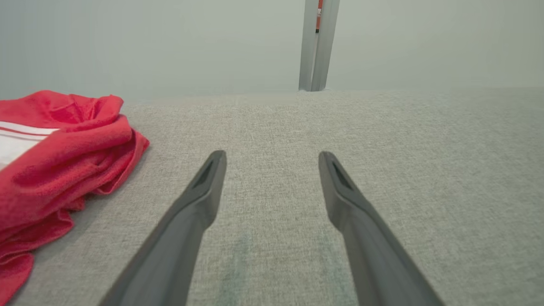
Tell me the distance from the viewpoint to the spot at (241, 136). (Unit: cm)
22
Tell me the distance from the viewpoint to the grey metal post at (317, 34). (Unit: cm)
56
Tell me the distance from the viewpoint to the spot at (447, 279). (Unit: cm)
12
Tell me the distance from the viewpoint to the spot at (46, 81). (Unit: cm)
52
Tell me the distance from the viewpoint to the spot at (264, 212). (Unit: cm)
15
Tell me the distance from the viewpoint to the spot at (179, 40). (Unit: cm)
52
